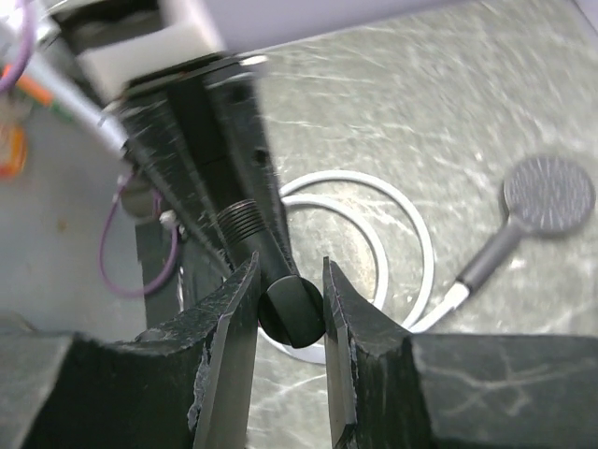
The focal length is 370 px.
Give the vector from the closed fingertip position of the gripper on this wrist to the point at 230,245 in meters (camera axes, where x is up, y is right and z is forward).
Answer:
(0.008, -0.029, 0.016)

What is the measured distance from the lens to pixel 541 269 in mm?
514

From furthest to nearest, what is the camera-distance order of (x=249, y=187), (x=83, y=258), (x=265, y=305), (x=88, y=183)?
(x=88, y=183)
(x=83, y=258)
(x=249, y=187)
(x=265, y=305)

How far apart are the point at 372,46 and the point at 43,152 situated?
24.92 inches

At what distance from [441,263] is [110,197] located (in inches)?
21.17

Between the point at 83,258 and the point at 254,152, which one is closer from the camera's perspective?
the point at 254,152

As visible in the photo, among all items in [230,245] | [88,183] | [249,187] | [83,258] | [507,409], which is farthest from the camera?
[88,183]

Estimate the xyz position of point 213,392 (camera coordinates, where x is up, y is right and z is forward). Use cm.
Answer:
(-3.3, -1.8, 7.2)

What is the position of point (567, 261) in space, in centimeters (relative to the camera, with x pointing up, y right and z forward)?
(-5.5, 37.1, 51.5)

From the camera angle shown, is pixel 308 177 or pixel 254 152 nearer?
pixel 254 152

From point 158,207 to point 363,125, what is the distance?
36.4 cm

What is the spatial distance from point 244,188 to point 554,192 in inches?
20.18

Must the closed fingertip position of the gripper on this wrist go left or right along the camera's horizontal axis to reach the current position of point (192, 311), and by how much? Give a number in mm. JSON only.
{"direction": "left", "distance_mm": 23}

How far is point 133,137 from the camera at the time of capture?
163 millimetres

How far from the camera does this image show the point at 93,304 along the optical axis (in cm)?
54.7

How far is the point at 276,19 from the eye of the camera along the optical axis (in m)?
0.690

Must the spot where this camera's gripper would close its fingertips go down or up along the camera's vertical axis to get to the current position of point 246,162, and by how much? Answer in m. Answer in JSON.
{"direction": "up", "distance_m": 0.049}

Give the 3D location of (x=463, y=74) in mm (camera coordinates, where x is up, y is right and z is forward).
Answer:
(262, 279, 644)

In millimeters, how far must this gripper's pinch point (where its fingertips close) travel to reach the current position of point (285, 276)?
6

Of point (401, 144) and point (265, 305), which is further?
point (401, 144)

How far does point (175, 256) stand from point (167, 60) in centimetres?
42.2

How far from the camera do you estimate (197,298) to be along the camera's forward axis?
21.17 inches

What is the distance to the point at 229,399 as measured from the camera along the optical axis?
0.087m

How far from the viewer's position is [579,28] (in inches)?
25.96

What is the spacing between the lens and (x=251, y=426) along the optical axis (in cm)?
47.4

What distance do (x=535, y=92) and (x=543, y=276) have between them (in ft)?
1.058

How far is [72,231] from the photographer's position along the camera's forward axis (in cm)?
59.4
